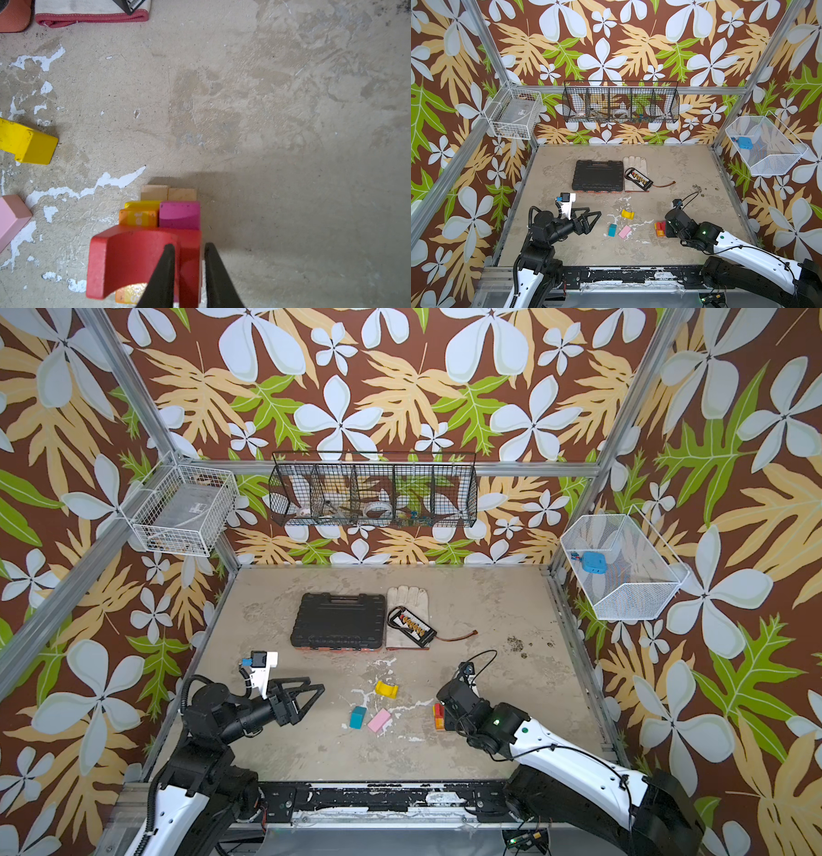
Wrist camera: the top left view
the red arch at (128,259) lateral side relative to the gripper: Left.
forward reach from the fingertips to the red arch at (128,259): 0.006 meters.
